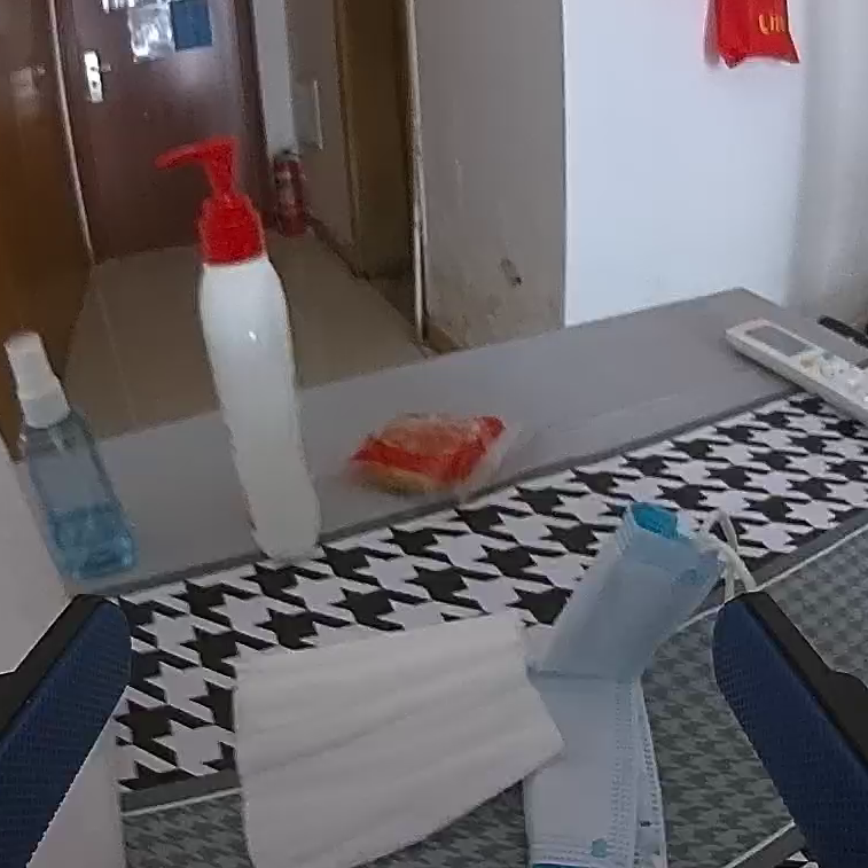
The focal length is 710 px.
### With x growing to the right, is centre_x minus the remote control's x less than zero?
yes

### Where would you grab the remote control, its left or right side, to pull it out toward the nearest side edge of the image?
right

### Would turning the camera to the left make the white pump bottle near (255, 386) drift toward the edge of the frame?
no

### Does the left half of the photo contain more or less of the white pump bottle near (255, 386) than the right half?
more

